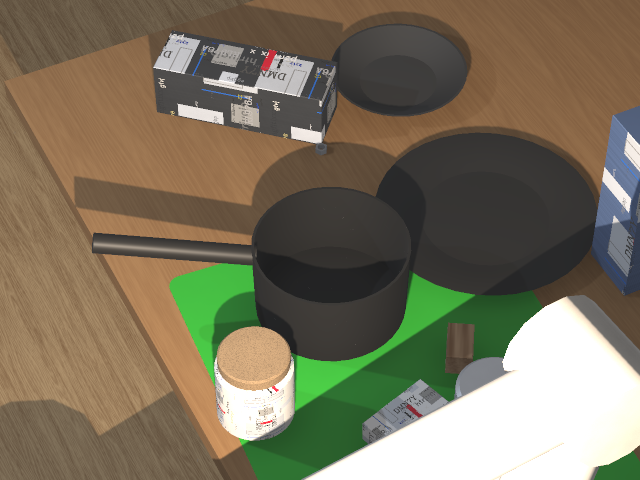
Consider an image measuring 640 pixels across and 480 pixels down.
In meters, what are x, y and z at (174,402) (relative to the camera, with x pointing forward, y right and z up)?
(2.839, -0.215, -0.240)

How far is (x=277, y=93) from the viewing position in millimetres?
2228

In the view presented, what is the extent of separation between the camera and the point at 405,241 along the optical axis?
6.749 feet

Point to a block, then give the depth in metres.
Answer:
(459,347), 2.025 metres

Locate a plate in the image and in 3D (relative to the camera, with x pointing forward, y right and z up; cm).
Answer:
(490,213), at (219.1, 19.4, 3.0)

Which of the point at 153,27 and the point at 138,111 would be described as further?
the point at 153,27

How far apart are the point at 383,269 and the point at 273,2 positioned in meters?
0.476

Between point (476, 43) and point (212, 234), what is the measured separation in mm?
452

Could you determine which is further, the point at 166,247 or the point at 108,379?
the point at 108,379

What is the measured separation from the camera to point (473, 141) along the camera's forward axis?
7.401 ft

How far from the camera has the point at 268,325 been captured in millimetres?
2059

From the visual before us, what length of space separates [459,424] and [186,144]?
80.3 centimetres

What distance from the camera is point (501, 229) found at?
2.174 metres

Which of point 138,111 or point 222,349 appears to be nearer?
point 222,349

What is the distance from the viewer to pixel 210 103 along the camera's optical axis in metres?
2.271

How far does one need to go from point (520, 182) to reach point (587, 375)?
0.719m

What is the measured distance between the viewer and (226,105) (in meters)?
2.266

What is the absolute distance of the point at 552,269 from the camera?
83.52 inches

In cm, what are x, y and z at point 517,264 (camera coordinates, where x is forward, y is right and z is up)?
(213.5, 22.0, -2.7)
